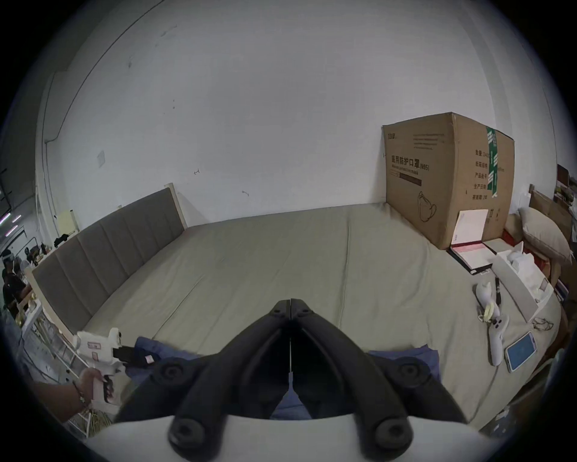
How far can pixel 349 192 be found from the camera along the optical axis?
1023 millimetres

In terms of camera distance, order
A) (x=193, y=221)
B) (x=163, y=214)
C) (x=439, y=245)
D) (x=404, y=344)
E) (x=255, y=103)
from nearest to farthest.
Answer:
1. (x=404, y=344)
2. (x=439, y=245)
3. (x=255, y=103)
4. (x=163, y=214)
5. (x=193, y=221)

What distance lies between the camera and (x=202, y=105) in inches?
32.96

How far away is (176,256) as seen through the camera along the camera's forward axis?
77.9cm

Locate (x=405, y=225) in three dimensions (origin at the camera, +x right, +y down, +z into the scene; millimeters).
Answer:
(555, -27, 684)

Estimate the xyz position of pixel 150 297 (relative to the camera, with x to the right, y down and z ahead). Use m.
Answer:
(-0.539, 0.258, 0.492)

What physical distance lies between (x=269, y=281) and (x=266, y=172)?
736mm

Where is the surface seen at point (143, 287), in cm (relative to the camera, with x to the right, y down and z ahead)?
(-64.6, 25.1, 55.2)

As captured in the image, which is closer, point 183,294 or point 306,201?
point 183,294

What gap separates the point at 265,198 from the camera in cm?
109.4

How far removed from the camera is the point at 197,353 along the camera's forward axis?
29.9cm

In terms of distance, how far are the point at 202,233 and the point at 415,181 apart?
4.095 ft

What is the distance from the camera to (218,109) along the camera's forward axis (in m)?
0.851

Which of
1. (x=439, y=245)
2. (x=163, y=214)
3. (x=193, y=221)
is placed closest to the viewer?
(x=439, y=245)

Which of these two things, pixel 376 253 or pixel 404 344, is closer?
pixel 404 344

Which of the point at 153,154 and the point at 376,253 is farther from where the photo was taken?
the point at 153,154

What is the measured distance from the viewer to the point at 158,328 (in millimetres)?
361

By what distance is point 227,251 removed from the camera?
2.446ft

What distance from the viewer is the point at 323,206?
108.1cm

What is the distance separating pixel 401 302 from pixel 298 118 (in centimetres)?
101.0

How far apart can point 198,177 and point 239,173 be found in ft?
1.080

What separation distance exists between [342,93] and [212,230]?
46.32 inches

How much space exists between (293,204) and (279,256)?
1.742ft
